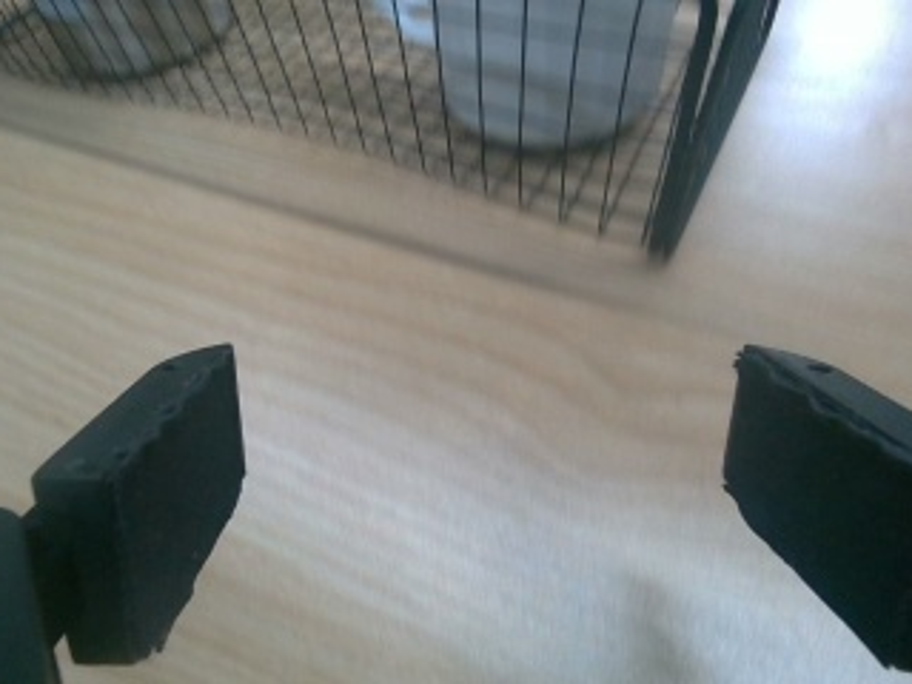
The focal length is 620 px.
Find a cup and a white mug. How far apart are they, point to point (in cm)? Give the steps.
Cup: pixel (121, 38), depth ≈ 27.4 cm
White mug: pixel (562, 66), depth ≈ 18.6 cm
Difference across the image ≈ 18.5 cm
Depth difference = 27.4 − 18.6 = 8.8 cm
Straight-line distance = √(difference across the image² + depth difference²) = √(18.5² + 8.8²) = 20.5 cm
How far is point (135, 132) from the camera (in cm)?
26.1
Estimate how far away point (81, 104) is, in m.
0.282
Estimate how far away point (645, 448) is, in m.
0.150
